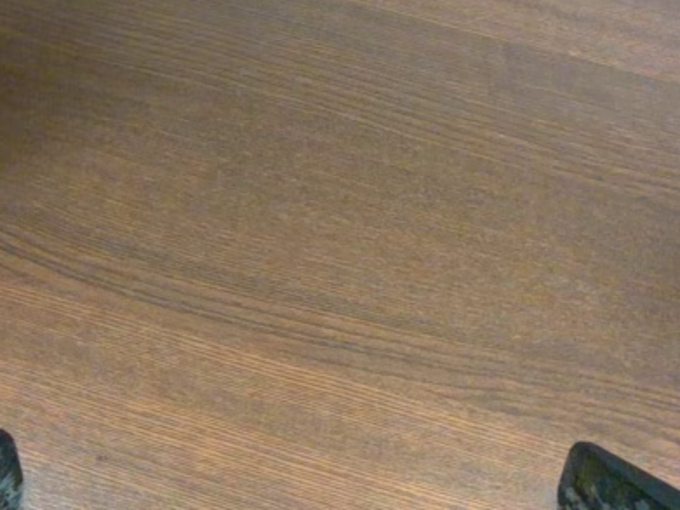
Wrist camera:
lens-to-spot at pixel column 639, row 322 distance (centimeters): 38.3
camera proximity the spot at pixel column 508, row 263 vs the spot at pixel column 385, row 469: spot at pixel column 385, row 469
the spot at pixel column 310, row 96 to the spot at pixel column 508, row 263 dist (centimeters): 18.5
